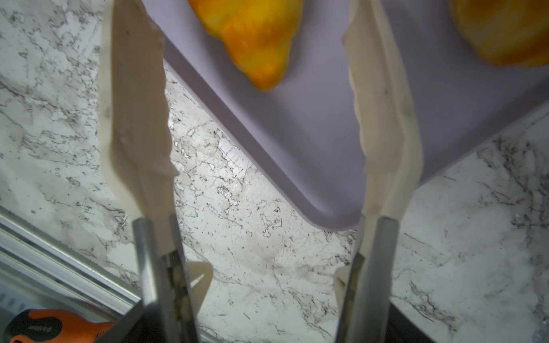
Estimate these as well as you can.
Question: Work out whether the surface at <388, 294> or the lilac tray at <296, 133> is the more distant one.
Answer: The lilac tray at <296, 133>

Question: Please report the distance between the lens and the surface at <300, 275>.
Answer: 0.194 m

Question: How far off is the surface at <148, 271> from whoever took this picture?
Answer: 0.063 m

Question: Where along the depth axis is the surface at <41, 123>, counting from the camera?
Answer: 0.147 m

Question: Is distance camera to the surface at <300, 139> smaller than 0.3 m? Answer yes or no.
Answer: Yes

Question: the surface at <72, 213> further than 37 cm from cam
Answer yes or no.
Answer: No

